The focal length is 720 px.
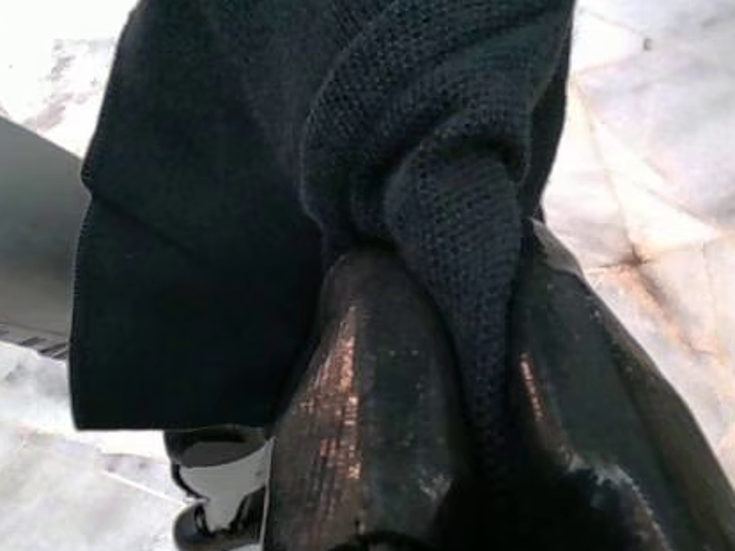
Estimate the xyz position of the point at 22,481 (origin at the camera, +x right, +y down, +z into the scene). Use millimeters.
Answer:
(-441, 263, 915)

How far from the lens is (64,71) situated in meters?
1.256

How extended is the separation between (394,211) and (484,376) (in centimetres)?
2.0

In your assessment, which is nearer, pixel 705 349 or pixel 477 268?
pixel 477 268

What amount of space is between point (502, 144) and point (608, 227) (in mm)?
964

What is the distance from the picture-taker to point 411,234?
0.069 m

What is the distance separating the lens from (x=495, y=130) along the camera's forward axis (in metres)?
0.070

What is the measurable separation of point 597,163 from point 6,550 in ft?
3.064

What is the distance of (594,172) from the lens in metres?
1.031

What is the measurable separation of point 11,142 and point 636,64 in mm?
1048

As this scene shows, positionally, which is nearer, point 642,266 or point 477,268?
point 477,268

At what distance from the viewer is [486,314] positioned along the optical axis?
2.49 inches

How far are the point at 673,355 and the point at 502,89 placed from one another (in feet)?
2.917

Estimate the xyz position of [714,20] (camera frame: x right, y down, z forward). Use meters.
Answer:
(0.565, -0.414, 1.172)

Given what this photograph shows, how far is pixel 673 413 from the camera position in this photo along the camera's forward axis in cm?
6.4

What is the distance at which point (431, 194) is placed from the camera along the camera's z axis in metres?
0.069

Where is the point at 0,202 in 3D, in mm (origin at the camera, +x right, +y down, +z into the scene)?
(-144, -28, 285)

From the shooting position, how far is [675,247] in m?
0.953

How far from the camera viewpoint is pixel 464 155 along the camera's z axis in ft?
0.230
